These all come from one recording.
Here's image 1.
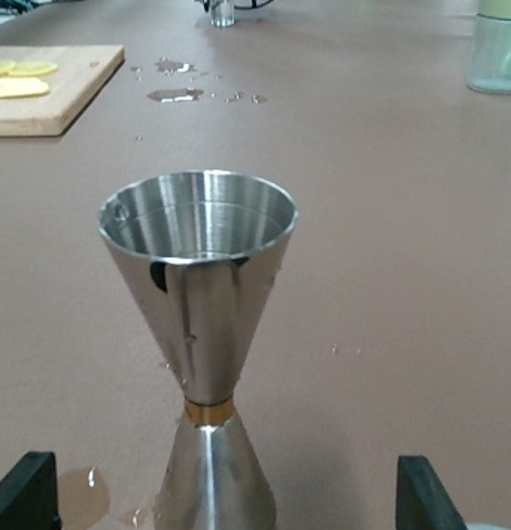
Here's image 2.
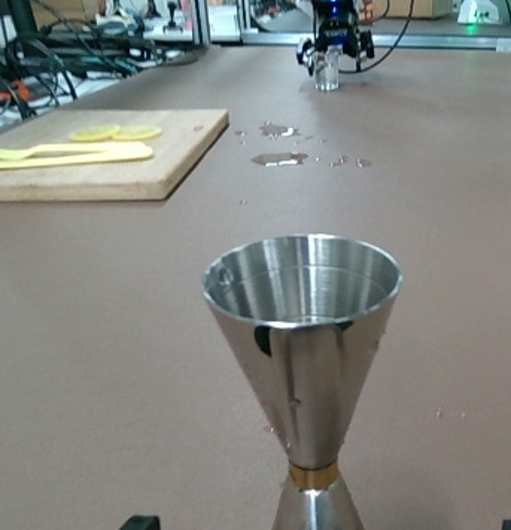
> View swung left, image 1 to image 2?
yes
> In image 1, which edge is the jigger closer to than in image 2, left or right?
left
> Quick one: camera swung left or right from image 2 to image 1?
right
